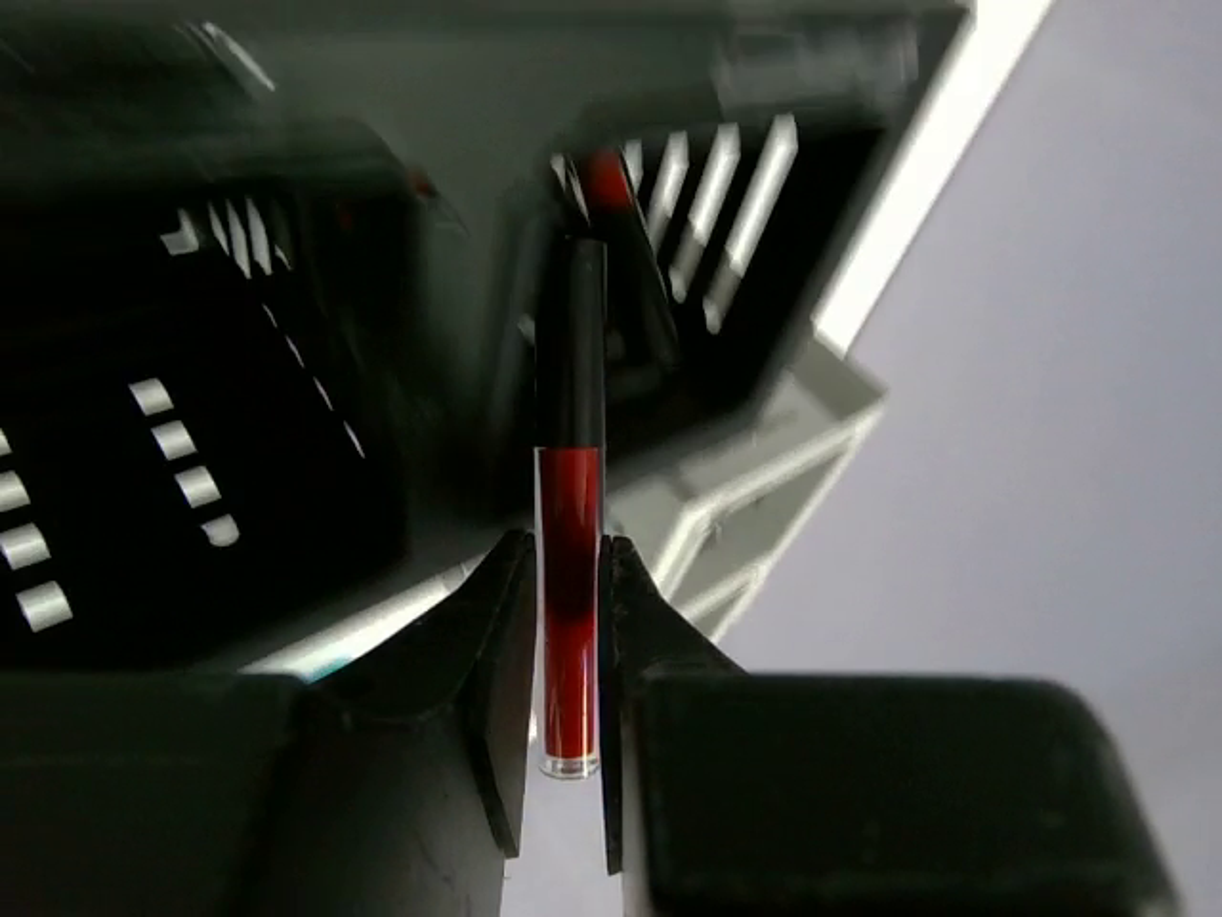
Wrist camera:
What's the grasp width for the red-and-black tube located at (569, 434)? Answer: Approximately 0.011 metres
What is the true length of the red-and-black tube located at (569, 434), not its size in pixels? Answer: Approximately 0.094 metres
Say the depth of the red tube located at (566, 505). Answer: Approximately 0.130 metres
